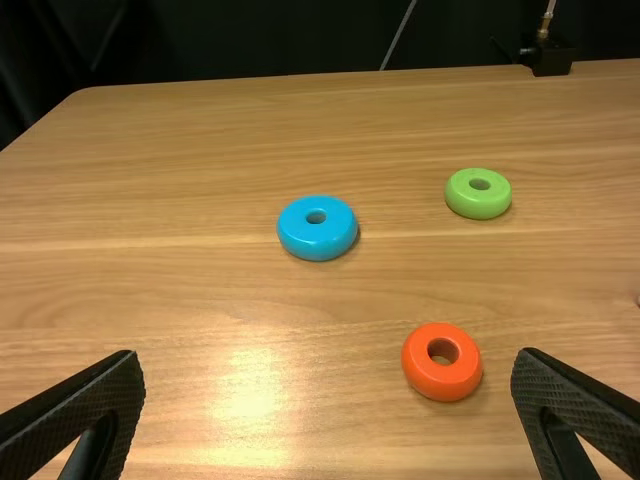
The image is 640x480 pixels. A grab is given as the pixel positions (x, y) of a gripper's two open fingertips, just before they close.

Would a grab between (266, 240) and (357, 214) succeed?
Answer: Yes

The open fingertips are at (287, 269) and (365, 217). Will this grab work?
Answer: Yes

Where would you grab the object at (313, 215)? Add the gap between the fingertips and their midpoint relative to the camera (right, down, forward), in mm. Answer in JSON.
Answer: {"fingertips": [[265, 238], [370, 229]], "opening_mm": 83, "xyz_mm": [-4, -3, 308]}

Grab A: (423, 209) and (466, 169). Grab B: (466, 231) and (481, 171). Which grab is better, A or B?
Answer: B

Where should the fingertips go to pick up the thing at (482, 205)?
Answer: [[432, 191], [523, 208]]

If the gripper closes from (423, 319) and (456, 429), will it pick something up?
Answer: Yes

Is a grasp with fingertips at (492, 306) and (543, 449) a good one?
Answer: No

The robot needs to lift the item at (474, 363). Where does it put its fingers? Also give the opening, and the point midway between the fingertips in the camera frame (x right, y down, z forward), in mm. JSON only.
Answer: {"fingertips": [[384, 349], [499, 390]], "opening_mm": 64, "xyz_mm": [65, 73, 219]}

